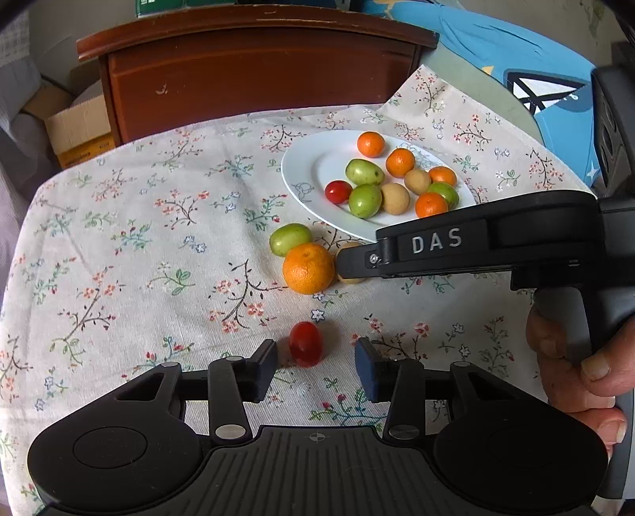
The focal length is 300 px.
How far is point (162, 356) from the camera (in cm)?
15.9
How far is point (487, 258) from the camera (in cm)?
7.9
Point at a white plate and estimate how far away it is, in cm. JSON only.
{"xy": [316, 160], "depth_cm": 29.9}
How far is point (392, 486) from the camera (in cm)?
4.3
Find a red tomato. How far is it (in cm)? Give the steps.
Location: (305, 337)
Edge pixels: (305, 321), (305, 367)
Span in the image = 367 - 321 = 46 px
Physical span ~ 2.7 cm
Distance from the camera = focal length * physical span / span in the image = 300 * 2.7 / 46 = 17.6 cm
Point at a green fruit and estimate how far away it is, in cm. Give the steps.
Location: (287, 237)
Edge pixels: (270, 248), (307, 227)
Span in the image = sqrt((307 - 270)**2 + (248 - 227)**2) = 43 px
Physical span ~ 3.1 cm
Distance from the camera = focal length * physical span / span in the image = 300 * 3.1 / 43 = 21.6 cm
